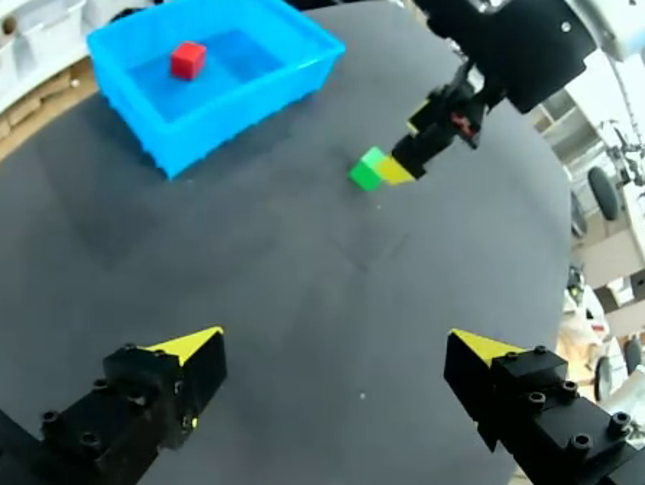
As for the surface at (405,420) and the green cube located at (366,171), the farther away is the green cube located at (366,171).
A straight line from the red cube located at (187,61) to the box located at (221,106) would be 11.5 centimeters long.
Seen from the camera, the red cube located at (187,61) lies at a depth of 25.1 centimeters.
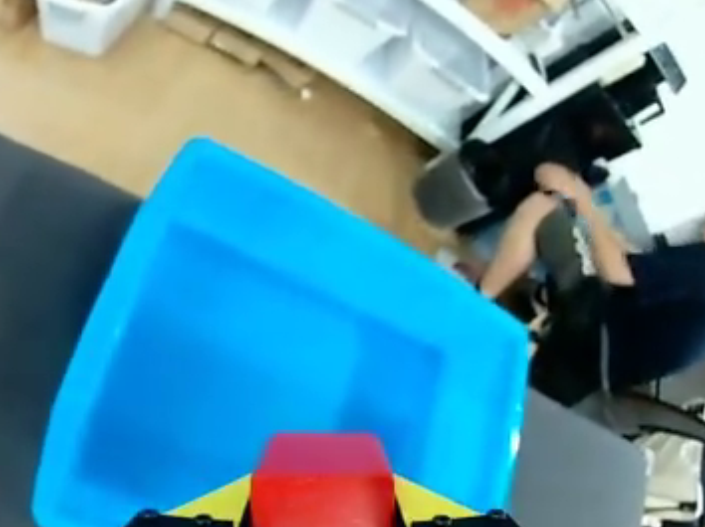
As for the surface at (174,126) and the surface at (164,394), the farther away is the surface at (174,126).
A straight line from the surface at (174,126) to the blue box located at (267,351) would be 100.9 centimeters long.
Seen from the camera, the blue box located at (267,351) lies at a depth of 22.7 centimeters.
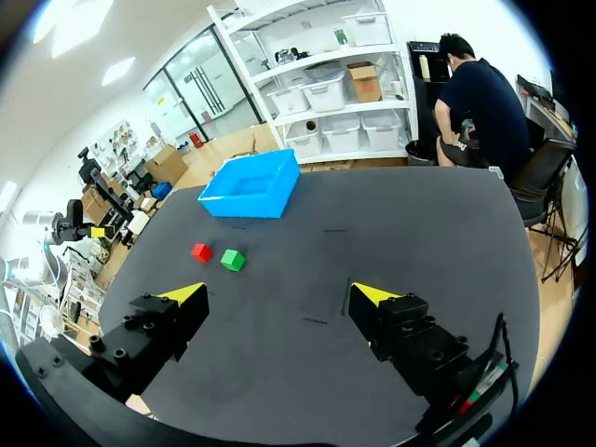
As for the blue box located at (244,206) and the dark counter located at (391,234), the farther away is the blue box.
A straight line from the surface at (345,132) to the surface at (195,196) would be 116.6 centimeters long.
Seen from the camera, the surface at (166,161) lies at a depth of 272.5 centimeters.
